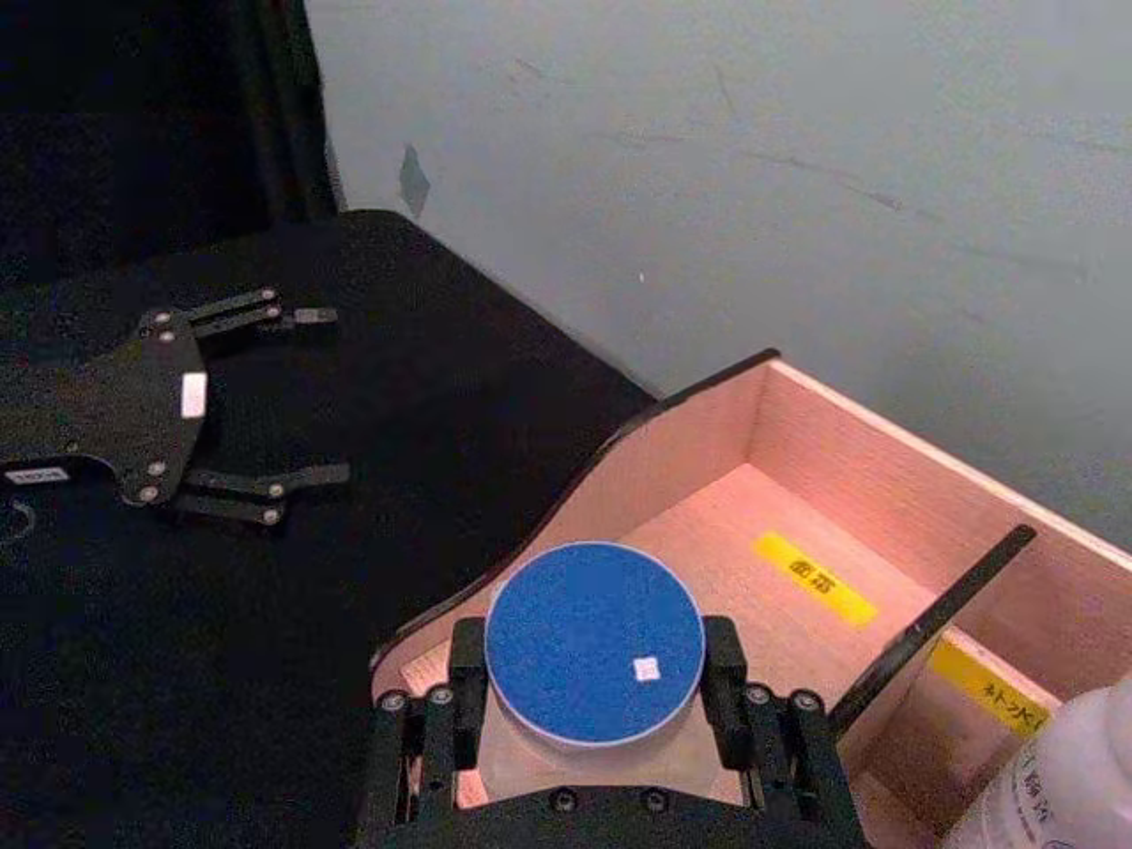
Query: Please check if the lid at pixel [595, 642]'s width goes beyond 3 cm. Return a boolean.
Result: True
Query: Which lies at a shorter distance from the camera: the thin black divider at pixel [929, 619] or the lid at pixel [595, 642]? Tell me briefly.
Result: The lid, it seems.
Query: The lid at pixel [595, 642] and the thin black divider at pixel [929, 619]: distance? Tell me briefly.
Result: Somewhere around 10.4 cm.
